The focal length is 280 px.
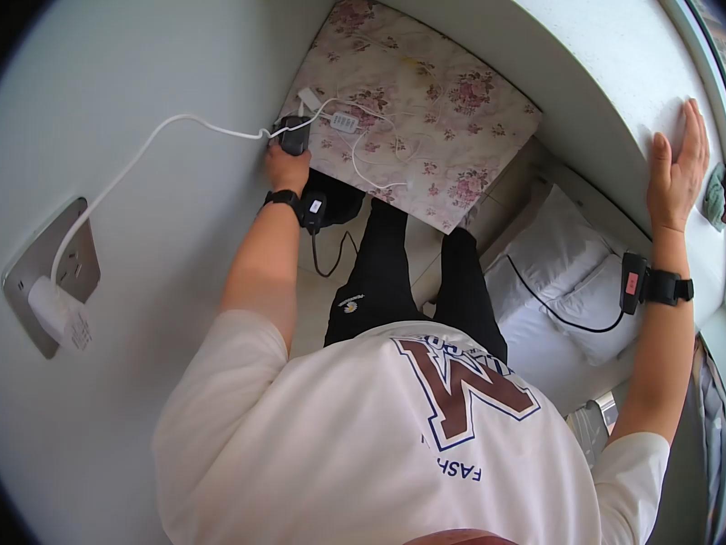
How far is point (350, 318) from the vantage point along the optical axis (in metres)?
0.533

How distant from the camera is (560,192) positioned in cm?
70.8

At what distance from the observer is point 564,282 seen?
69.9 cm

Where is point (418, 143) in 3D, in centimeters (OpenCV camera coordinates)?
(11.3, -27.1, 53.4)

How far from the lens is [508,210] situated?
100.5 cm

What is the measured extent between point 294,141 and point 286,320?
0.364 meters

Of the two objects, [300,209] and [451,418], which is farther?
[300,209]

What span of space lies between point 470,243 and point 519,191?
329 millimetres

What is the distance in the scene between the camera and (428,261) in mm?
1267

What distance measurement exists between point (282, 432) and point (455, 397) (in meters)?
0.146

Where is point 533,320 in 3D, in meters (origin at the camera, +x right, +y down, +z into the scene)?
(0.585, 0.160, 0.819)

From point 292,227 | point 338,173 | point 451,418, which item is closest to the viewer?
point 451,418

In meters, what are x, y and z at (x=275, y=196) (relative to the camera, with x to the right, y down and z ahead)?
(-0.138, -0.119, 0.410)

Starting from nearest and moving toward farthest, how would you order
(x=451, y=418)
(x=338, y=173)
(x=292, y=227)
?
(x=451, y=418) → (x=292, y=227) → (x=338, y=173)

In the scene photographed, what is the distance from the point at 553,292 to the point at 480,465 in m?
0.780

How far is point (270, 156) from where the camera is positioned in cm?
48.9

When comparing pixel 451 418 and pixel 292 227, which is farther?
pixel 292 227

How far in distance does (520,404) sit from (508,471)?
71 millimetres

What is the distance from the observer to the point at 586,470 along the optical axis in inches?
5.19

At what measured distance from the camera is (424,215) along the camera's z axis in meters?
0.646

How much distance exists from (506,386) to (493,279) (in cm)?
80.0

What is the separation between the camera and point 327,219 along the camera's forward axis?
0.888 m
